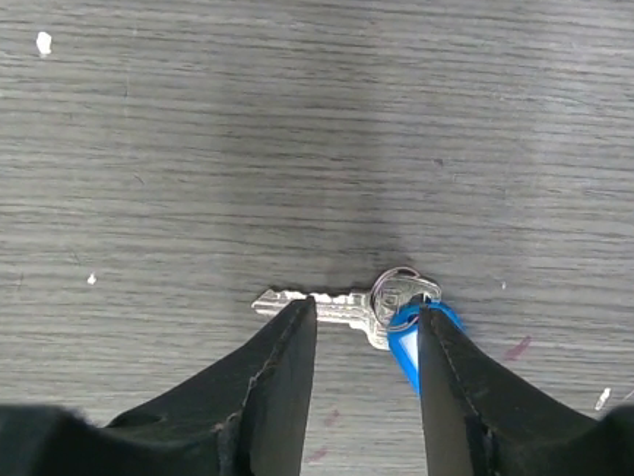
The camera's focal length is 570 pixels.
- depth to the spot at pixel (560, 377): 17 centimeters
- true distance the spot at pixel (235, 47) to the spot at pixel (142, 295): 7 centimeters
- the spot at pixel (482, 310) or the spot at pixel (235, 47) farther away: the spot at pixel (482, 310)
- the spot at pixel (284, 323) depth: 13 centimeters
